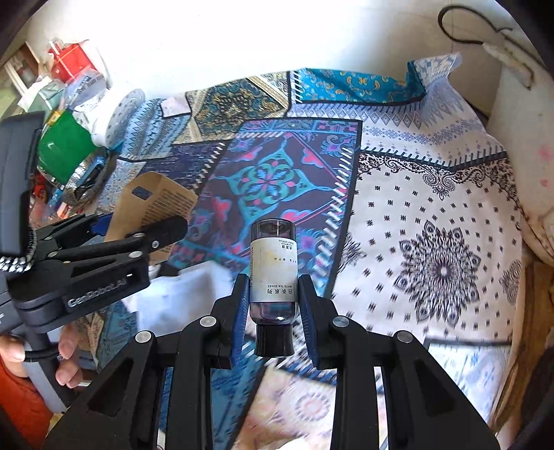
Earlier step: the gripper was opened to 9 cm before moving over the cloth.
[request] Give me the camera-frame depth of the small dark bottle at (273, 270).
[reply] ~10.6 cm
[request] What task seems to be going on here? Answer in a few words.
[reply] Picking up a labelled container
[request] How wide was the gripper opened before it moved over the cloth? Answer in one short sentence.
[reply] The gripper was opened to 9 cm.
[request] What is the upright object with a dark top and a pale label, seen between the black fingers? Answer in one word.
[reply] Bottle
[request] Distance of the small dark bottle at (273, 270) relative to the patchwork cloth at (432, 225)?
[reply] ~17.6 cm
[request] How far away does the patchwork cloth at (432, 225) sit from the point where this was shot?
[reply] ~17.1 cm
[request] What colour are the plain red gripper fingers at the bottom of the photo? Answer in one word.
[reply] Black
